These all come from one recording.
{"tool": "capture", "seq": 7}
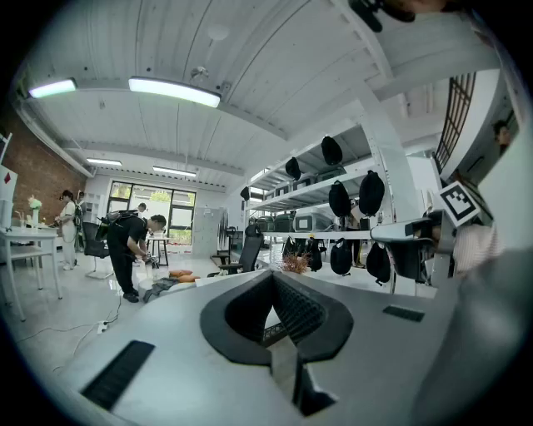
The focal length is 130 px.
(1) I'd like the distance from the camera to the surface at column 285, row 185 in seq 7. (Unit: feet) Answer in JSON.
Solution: {"answer_ft": 5.3}
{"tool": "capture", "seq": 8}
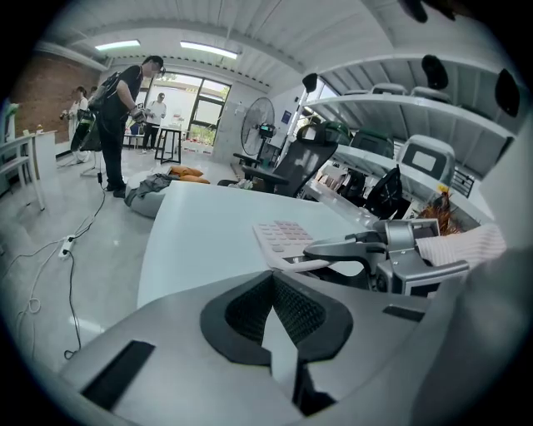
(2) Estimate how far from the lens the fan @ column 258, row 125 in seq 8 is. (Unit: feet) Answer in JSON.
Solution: {"answer_ft": 4.7}
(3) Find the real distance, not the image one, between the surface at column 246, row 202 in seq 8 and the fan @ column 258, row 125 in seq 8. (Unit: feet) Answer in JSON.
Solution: {"answer_ft": 5.2}
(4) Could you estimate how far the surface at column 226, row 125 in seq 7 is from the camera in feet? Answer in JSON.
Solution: {"answer_ft": 6.6}
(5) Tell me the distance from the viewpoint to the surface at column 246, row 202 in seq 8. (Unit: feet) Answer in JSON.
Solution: {"answer_ft": 1.1}
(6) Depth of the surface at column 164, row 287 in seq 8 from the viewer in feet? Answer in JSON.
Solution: {"answer_ft": 0.3}
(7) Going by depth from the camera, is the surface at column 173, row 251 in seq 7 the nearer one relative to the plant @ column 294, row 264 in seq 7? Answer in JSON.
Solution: {"answer": false}
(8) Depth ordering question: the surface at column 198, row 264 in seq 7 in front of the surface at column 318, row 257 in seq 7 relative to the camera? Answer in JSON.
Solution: {"answer": false}
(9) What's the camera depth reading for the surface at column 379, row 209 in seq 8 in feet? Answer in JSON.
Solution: {"answer_ft": 1.7}
